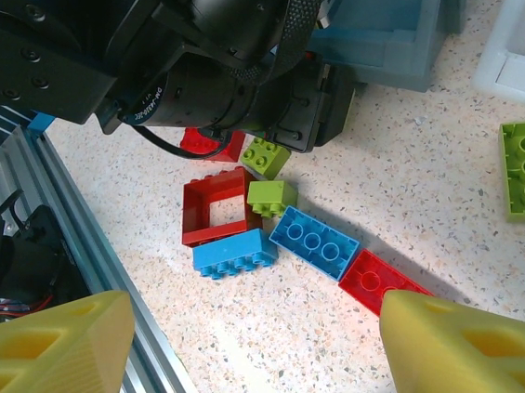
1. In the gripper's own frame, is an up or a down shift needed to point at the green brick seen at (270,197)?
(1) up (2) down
2
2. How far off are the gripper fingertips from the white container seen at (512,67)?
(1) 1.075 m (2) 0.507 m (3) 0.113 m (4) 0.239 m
4
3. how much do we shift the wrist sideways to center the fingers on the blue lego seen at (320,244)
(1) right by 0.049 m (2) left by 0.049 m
1
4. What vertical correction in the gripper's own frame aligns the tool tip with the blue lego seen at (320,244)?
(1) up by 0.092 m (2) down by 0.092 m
2
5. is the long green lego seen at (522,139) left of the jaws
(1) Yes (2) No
2
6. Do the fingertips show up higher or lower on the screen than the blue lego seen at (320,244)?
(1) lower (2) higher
1
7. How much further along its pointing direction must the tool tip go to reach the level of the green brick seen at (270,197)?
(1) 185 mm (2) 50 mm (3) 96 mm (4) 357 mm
1
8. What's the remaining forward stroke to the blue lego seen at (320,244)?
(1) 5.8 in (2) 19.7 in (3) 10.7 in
1
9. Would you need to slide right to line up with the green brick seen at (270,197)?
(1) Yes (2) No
1
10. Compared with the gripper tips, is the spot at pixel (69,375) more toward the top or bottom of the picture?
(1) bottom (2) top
1
